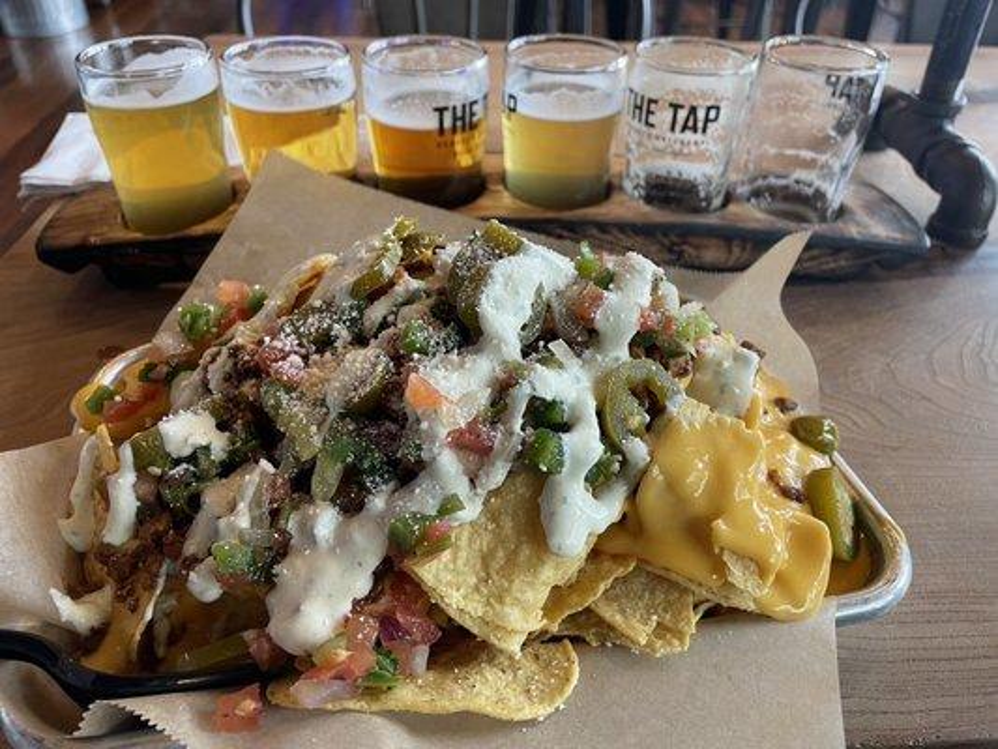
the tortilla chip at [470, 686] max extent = 9.3 centimetres
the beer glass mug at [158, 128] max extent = 8.9 centimetres
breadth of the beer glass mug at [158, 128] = 5.6 centimetres
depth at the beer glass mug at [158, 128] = 62.7 centimetres
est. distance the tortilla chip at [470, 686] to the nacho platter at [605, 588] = 5.3 centimetres
